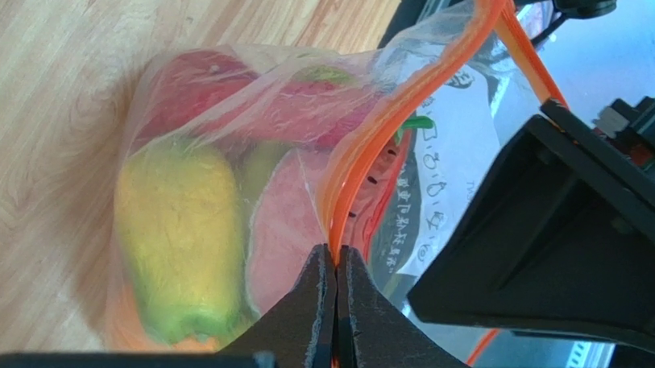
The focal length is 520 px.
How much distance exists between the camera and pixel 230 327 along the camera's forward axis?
0.20m

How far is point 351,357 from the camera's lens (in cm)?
7.7

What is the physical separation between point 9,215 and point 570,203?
11.83 inches

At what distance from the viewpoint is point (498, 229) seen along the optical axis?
6.48 inches

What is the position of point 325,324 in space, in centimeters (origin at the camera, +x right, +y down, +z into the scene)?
(0.0, 2.5, 9.3)

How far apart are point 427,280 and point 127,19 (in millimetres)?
263

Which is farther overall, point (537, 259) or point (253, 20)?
point (253, 20)

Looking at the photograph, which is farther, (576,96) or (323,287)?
(576,96)

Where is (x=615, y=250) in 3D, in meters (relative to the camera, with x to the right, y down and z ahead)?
(0.078, 0.018, 0.138)

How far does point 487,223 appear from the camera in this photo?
16.8 centimetres

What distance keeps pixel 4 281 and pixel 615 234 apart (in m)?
0.32

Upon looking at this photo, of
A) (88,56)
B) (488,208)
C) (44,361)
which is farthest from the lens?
(88,56)

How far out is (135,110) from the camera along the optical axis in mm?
327

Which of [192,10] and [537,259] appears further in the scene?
[192,10]

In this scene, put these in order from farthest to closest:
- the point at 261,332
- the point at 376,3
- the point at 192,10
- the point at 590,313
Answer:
the point at 376,3 → the point at 192,10 → the point at 590,313 → the point at 261,332

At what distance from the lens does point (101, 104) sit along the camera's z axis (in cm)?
33.1

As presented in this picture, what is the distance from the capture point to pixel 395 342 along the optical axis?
82 mm

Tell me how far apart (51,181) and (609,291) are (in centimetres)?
30.4

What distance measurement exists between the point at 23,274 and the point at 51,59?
0.13m

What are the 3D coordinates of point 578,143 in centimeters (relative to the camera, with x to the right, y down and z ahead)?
(6.7, -1.1, 13.9)

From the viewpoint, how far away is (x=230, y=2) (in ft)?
1.23

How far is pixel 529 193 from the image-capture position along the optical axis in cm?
15.9

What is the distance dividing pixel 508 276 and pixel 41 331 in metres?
0.29
